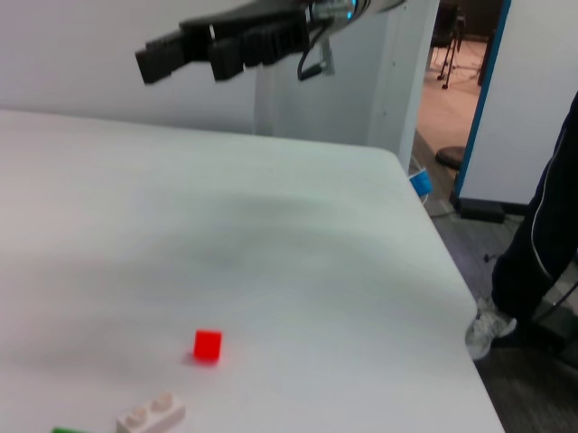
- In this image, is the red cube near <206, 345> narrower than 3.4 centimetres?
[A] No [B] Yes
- B
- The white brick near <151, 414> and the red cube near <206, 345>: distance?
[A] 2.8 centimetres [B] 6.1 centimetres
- B
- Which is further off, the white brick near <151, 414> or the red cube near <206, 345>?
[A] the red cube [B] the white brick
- A
